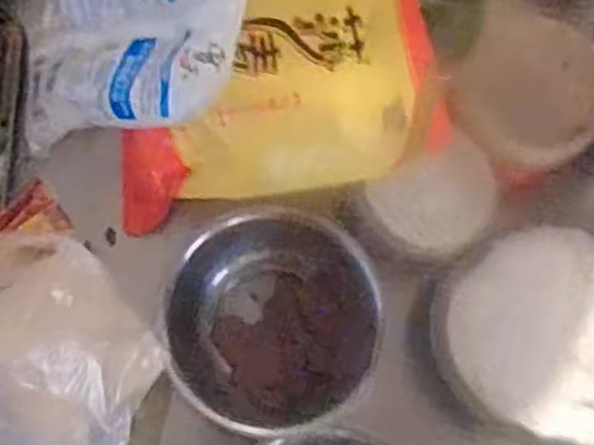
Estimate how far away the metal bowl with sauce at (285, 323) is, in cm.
54.9
